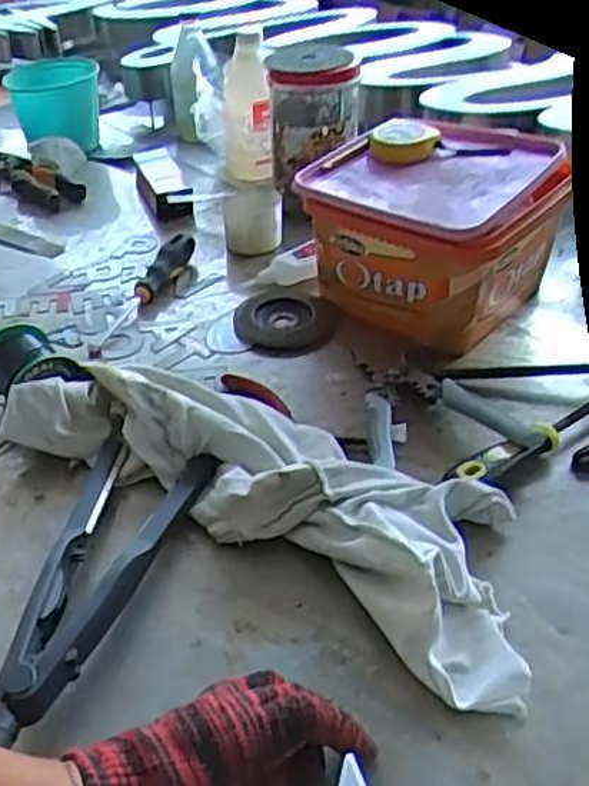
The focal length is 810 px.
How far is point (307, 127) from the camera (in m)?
0.936
